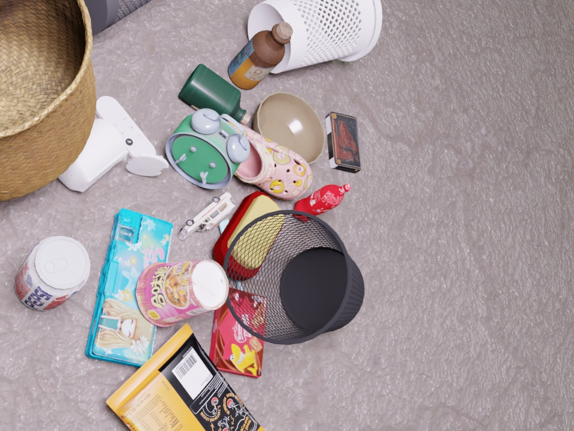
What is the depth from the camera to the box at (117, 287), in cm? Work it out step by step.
Edge pixels: (144, 214), (115, 363)
True span across the line of sight ≈ 22.7 cm
Span in the image = √((144 − 115)² + (363 − 214)²) = 152 px
Focal length ≈ 550 px
Depth = focal length × true span ÷ span in the image = 550 × 22.7 ÷ 152 = 82.1 cm
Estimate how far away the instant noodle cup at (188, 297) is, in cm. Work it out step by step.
Edge pixels: (135, 291), (228, 291)
True span across the line of sight ≈ 13.4 cm
Span in the image = 228 − 135 = 93 px
Depth = focal length × true span ÷ span in the image = 550 × 13.4 ÷ 93 = 79.2 cm
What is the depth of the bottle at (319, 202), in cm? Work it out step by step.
Edge pixels: (294, 216), (351, 187)
True span across the line of sight ≈ 11.3 cm
Span in the image = √((351 − 294)² + (216 − 187)²) = 64 px
Depth = focal length × true span ÷ span in the image = 550 × 11.3 ÷ 64 = 97.1 cm
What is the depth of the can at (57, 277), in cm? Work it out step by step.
Edge pixels: (17, 273), (89, 273)
True span across the line of sight ≈ 9.5 cm
Span in the image = 89 − 17 = 72 px
Depth = focal length × true span ÷ span in the image = 550 × 9.5 ÷ 72 = 72.6 cm
